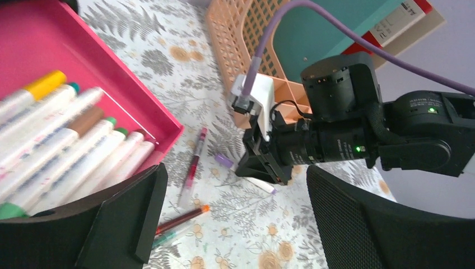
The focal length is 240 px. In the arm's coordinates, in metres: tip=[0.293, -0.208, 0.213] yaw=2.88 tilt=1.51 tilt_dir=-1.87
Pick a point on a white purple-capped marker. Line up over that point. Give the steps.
White purple-capped marker: at (224, 161)
Where the gripper would land: (146, 236)
Offset right in the picture ≈ 0.099 m
Offset up in the picture ≈ 0.134 m
Picture right, in the arm's axes = (cos(yaw), sin(yaw)) = (cos(2.88), sin(2.88)) = (-0.966, 0.259)
Picture up, in the arm's axes = (-sin(yaw), cos(yaw)) = (-0.259, -0.966)
Move = offset right × picture right + offset up × picture up = 0.099 × (-0.966, 0.259) + 0.134 × (-0.259, -0.966) = (-0.130, -0.104) m
Target = tip + move = (0.293, -0.208) + (-0.130, -0.104) = (0.163, -0.312) m
Distance to move = √((-0.130)² + (-0.104)²) = 0.166 m
Lined up before the move (within 0.02 m)? 0.166 ≥ 0.02, so no
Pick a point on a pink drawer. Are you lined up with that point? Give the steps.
Pink drawer: at (50, 34)
Where the gripper would land: (146, 236)
Offset right in the picture ≈ -0.142 m
Offset up in the picture ≈ 0.113 m
Picture right, in the arm's axes = (cos(yaw), sin(yaw)) = (cos(2.88), sin(2.88)) = (-0.966, 0.259)
Picture up, in the arm's axes = (-sin(yaw), cos(yaw)) = (-0.259, -0.966)
Move = offset right × picture right + offset up × picture up = -0.142 × (-0.966, 0.259) + 0.113 × (-0.259, -0.966) = (0.108, -0.146) m
Target = tip + move = (0.293, -0.208) + (0.108, -0.146) = (0.401, -0.354) m
Distance to move = √(0.108² + (-0.146)²) = 0.182 m
Lined up (within 0.02 m)? 0.182 ≥ 0.02, so no
